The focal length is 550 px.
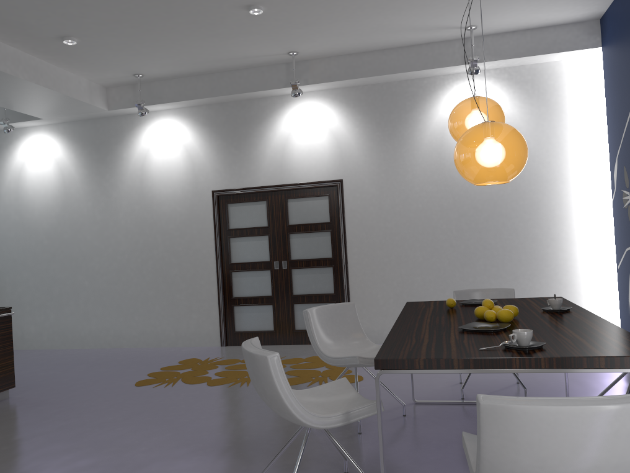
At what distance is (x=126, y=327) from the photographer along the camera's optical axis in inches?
298

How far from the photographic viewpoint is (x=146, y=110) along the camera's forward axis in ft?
22.5

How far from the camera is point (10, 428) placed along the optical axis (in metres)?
4.23

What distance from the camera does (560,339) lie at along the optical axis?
2479 mm

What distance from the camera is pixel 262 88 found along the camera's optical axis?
22.3 ft

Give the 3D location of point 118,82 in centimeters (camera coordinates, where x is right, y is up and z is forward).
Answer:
(-253, 198, 707)

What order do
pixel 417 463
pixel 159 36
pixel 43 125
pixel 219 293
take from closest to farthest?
1. pixel 417 463
2. pixel 159 36
3. pixel 219 293
4. pixel 43 125

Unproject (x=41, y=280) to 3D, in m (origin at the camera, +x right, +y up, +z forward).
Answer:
(-3.92, -0.63, 7.88)

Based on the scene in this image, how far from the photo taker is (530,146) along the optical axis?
6.37 m

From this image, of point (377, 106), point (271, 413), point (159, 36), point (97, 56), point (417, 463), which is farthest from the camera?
point (377, 106)

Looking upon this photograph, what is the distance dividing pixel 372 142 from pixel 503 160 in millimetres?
4259

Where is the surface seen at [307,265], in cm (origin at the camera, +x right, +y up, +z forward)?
(-10, -37, 700)

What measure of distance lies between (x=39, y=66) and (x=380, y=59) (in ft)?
12.6

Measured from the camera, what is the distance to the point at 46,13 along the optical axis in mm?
4982

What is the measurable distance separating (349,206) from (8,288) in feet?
16.9

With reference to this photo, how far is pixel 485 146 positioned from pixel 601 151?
4348 millimetres

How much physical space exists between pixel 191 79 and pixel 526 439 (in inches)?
253

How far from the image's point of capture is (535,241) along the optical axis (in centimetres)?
636

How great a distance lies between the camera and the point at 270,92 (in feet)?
22.6

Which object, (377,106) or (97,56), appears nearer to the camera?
(97,56)

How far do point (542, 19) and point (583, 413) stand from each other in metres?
5.41

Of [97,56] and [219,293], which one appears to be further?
[219,293]

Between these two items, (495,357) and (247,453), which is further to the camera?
(247,453)
